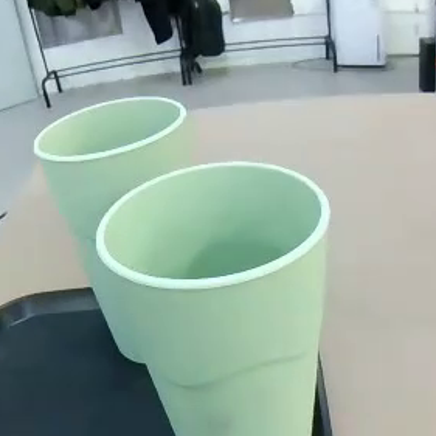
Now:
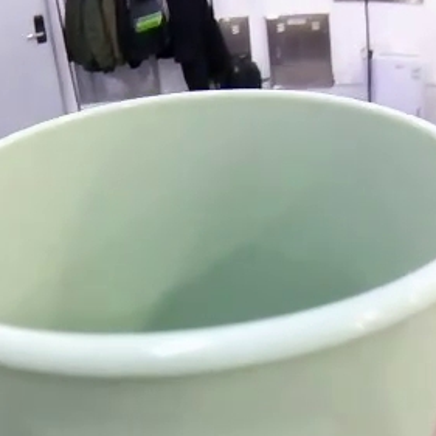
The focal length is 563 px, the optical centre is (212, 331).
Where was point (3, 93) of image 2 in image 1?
out of view
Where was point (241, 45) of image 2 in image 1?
out of view
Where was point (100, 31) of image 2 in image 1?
out of view
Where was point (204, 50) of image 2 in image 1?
out of view
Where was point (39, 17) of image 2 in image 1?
out of view
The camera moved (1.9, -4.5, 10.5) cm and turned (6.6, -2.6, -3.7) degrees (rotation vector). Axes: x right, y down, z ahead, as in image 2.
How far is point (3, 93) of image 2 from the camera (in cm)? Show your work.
Match in image 1: out of view, so can't triangulate
Depth ≈ 362.3 cm
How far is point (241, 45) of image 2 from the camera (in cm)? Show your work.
Match in image 1: out of view, so can't triangulate
Depth ≈ 340.9 cm
